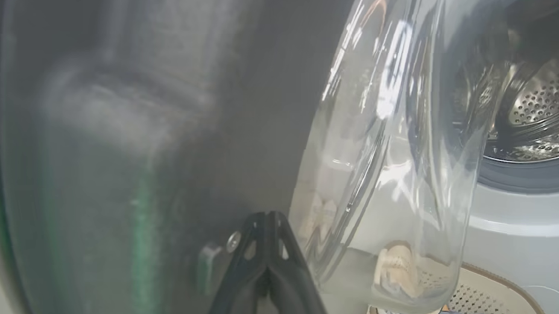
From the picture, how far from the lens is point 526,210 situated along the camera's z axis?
47.7 centimetres

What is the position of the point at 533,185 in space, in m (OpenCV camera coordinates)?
(0.398, 0.044, 0.458)

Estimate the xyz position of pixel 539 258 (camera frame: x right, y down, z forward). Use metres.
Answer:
(0.445, 0.173, 0.493)

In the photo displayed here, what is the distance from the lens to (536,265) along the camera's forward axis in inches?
19.75

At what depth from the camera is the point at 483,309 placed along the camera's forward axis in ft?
1.79

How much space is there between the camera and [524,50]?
38.1 cm

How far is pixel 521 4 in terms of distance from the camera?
351mm

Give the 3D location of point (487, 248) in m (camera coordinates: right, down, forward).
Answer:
(0.372, 0.164, 0.523)

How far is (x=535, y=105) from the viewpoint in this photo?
1.348 feet

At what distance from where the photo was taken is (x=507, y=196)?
0.48 m

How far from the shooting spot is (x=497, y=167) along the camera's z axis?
471mm

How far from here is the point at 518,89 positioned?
1.351ft
